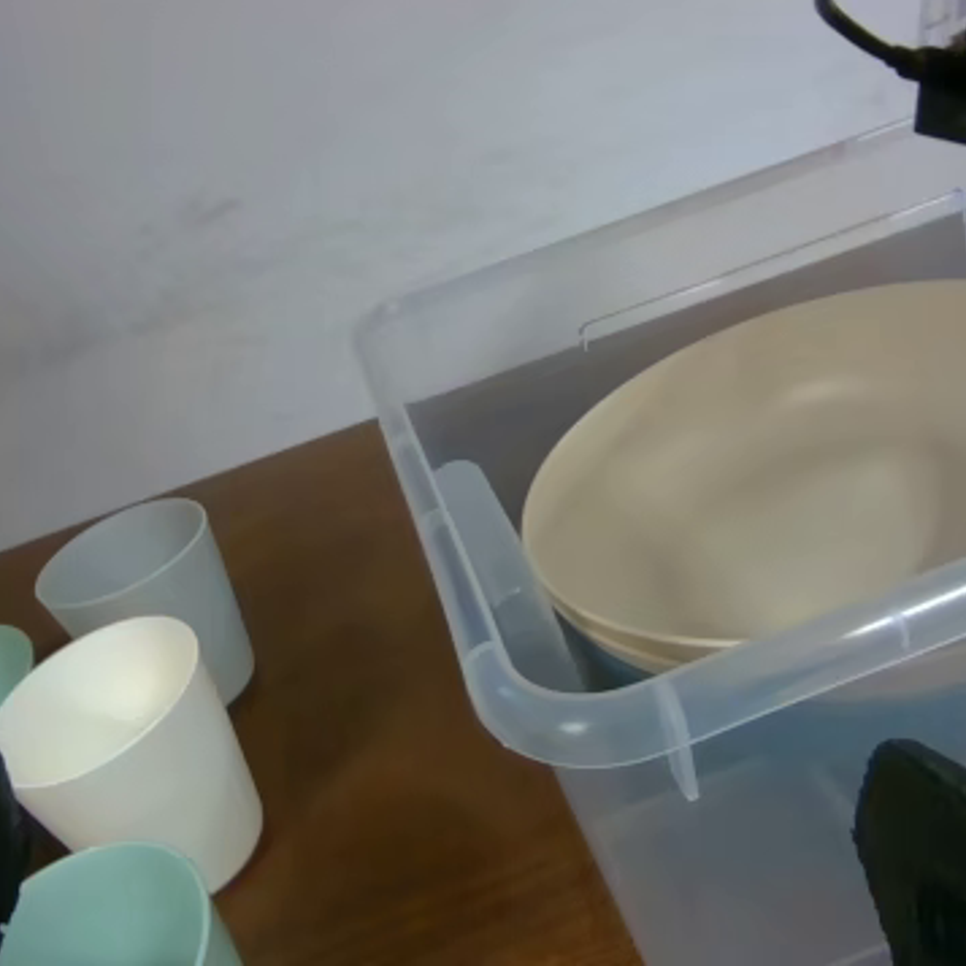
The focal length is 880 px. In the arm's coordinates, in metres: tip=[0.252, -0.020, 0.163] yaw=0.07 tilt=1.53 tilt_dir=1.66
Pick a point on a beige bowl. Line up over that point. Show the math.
Beige bowl: at (775, 453)
Spot straight below the gripper: below the image
Gap right in the image ≈ 0.104 m
Gap up in the image ≈ 0.261 m
Image right, in the arm's axes = (cos(yaw), sin(yaw)) = (cos(0.07), sin(0.07)) = (0.998, 0.070)
Image up, in the arm's axes = (-sin(yaw), cos(yaw)) = (-0.070, 0.998)
Move = gap right * image right + gap up * image up = 0.104 * (0.998, 0.070) + 0.261 * (-0.070, 0.998) = (0.086, 0.268) m
Target = tip + move = (0.252, -0.020) + (0.086, 0.268) = (0.338, 0.248) m
Distance to move = sqrt(0.086^2 + 0.268^2) = 0.281 m
Lined up already (within 0.02 m)? 0.281 >= 0.02, so no
